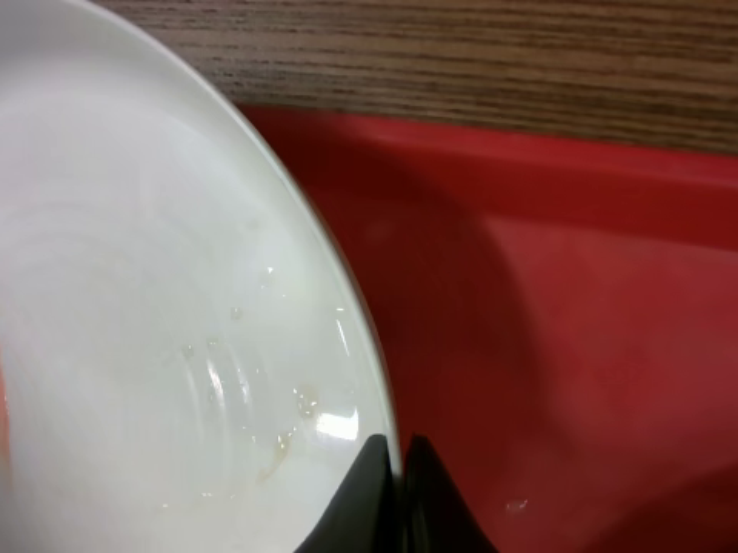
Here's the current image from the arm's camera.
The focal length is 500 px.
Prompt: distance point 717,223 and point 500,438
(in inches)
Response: 2.5

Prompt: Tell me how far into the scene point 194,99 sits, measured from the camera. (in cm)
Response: 10.0

